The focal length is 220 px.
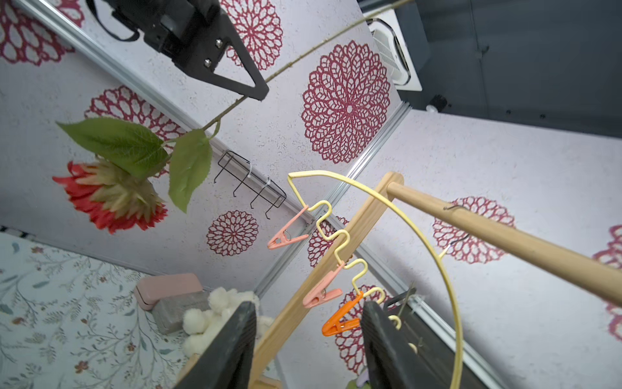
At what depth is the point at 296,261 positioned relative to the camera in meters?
0.86

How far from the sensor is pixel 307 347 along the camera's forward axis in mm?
668

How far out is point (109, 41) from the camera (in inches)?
17.55

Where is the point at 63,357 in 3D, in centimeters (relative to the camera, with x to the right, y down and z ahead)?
(-38.8, 24.7, 34.4)

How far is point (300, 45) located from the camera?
2.029 ft

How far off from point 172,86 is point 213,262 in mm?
519

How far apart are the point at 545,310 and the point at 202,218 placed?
0.84 meters

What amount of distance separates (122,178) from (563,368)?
73.1cm

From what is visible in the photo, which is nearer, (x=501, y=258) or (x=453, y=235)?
(x=501, y=258)

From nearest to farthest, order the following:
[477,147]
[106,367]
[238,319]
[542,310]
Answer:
1. [238,319]
2. [106,367]
3. [542,310]
4. [477,147]

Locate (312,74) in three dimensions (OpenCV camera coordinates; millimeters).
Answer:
(13, -331, 667)

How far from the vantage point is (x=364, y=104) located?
0.80 metres

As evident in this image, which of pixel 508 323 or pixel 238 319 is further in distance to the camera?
pixel 508 323

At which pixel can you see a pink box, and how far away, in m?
(167,286), 0.556 m

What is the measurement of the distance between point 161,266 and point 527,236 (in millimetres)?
842

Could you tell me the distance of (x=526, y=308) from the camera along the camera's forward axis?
16.94 inches

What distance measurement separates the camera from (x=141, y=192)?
25.4cm

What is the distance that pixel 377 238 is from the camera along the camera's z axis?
69.6 cm
